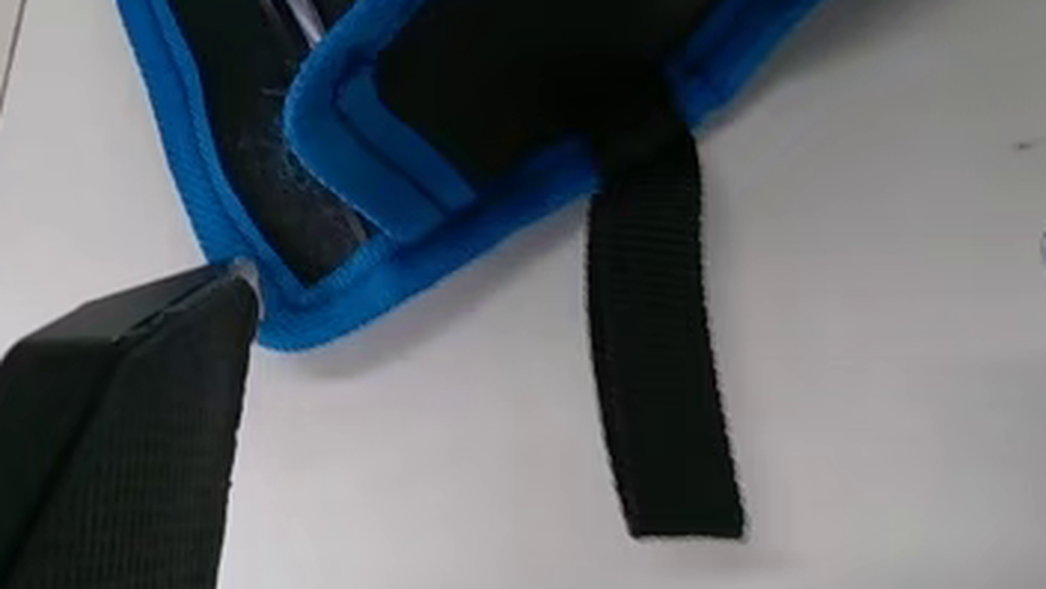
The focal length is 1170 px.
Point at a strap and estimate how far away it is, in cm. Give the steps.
Pixel: (664, 328)
Opposite edges: (633, 165), (680, 536)
Size in pixels = sqrt((680 - 633)^2 + (536 - 165)^2) = 374 px
Physical size ≈ 5.1 cm
Depth = focal length * physical size / size in pixels = 1170 * 5.1 / 374 = 16.0 cm
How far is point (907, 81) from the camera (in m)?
0.154
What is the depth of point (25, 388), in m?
0.070
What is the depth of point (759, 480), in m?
0.143
